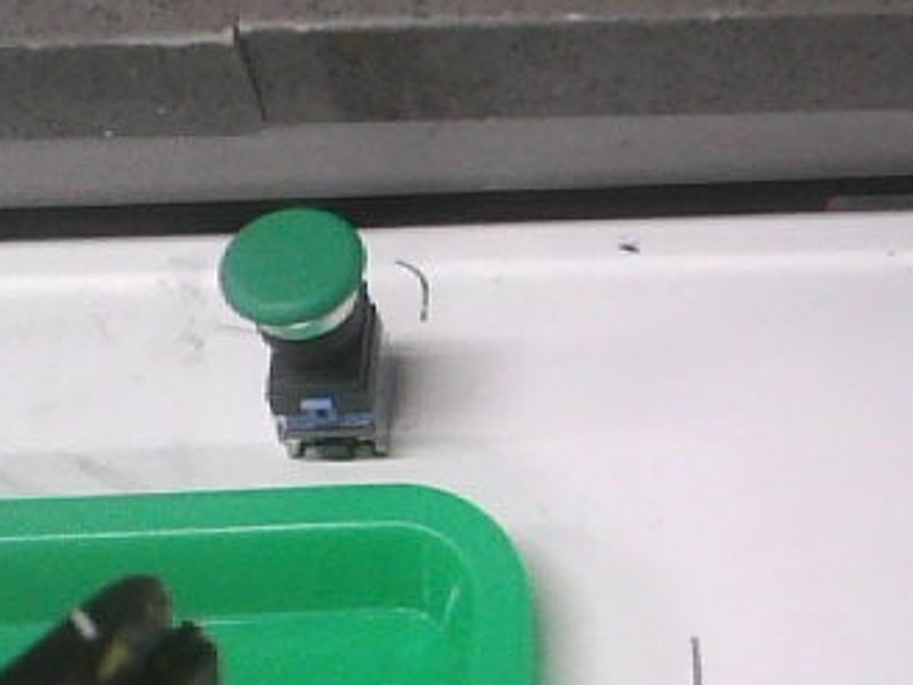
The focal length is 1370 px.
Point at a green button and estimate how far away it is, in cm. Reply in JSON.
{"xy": [290, 274], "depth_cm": 35.7}
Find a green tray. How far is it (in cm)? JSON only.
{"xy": [368, 616], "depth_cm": 37.4}
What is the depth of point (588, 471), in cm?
40.2
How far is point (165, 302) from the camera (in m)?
0.447
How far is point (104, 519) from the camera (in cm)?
36.1
